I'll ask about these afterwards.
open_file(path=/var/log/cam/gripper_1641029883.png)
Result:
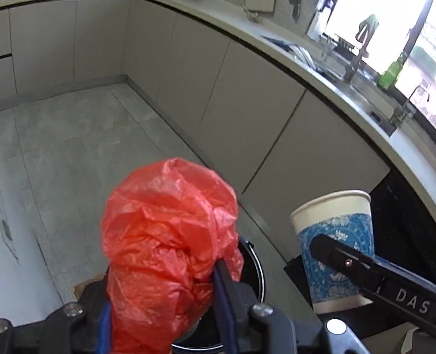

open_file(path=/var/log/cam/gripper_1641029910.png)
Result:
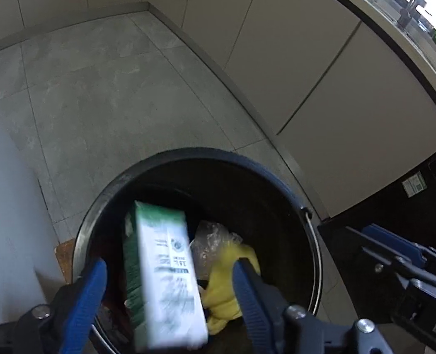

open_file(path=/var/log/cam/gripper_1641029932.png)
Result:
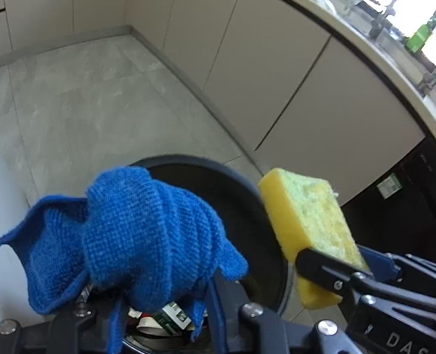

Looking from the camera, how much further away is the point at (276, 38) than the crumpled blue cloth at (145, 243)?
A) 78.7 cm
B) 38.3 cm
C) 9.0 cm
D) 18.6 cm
A)
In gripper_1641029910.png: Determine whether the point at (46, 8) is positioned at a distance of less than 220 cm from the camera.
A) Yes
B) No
A)
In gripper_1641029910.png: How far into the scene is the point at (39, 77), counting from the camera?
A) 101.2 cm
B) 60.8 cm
A)
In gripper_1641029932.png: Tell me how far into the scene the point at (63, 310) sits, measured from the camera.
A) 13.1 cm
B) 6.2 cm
B)
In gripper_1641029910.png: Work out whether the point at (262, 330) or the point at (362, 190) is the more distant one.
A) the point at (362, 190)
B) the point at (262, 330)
A)
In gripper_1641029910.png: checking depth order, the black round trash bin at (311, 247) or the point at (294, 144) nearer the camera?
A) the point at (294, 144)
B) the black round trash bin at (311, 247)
B)
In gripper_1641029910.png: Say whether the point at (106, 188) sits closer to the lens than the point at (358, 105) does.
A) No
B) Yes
B)
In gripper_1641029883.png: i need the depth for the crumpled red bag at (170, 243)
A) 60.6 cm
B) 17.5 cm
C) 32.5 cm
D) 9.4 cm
D)
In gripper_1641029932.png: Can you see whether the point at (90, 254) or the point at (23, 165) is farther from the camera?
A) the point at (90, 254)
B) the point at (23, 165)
B)
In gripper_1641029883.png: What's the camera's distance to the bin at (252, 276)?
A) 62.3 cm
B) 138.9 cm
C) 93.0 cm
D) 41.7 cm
D)
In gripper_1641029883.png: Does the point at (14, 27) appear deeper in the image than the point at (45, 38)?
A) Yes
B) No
B)
